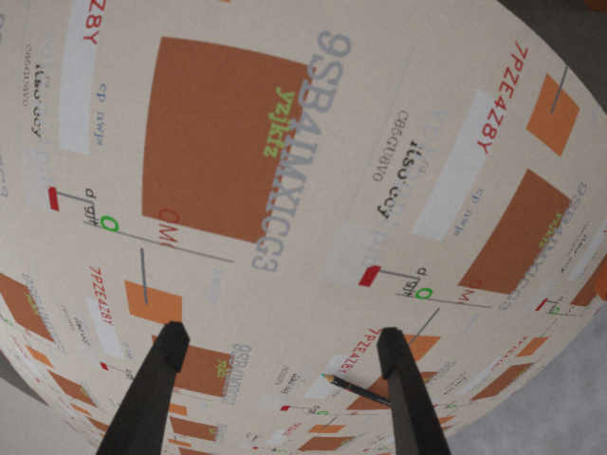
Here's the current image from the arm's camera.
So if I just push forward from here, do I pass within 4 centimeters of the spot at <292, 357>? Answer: Nope.
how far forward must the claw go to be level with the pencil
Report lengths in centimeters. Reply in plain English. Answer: Close to 4.0 centimeters.
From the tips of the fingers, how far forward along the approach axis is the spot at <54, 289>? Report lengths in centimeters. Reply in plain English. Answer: Roughly 3.9 centimeters ahead of the tips.
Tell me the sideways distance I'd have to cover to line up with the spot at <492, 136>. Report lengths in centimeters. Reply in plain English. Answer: Around 11.3 centimeters to the right.
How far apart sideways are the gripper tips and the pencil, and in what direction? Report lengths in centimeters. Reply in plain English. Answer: Something like 6.1 centimeters to the right.
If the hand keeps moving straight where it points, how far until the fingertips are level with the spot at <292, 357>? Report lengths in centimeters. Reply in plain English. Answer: That'd be 4.6 centimeters.
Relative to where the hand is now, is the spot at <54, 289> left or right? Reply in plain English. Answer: I'm going with left.
